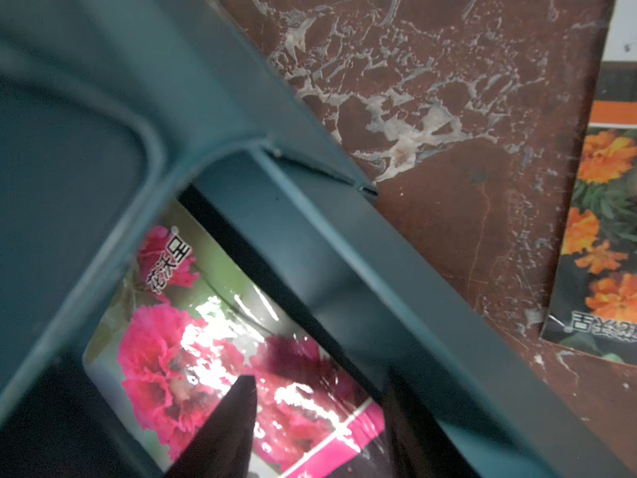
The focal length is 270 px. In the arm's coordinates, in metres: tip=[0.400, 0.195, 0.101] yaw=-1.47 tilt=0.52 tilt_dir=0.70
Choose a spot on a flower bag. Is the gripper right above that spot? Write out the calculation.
Flower bag: at (190, 352)
Spot straight below the gripper: (359, 312)
Gap right in the picture ≈ -0.056 m
Gap up in the picture ≈ 0.004 m
Picture right, in the arm's axes = (cos(yaw), sin(yaw)) = (cos(-1.47), sin(-1.47)) = (0.101, -0.995)
Picture up, in the arm's axes = (-sin(yaw), cos(yaw)) = (0.995, 0.101)
Move = gap right × picture right + gap up × picture up = -0.056 × (0.101, -0.995) + 0.004 × (0.995, 0.101) = (-0.002, 0.056) m
Goal = tip + move = (0.400, 0.195) + (-0.002, 0.056) = (0.398, 0.251) m
Length of the move = √((-0.002)² + 0.056²) = 0.056 m
Lined up (within 0.02 m)? 0.056 ≥ 0.02, so no
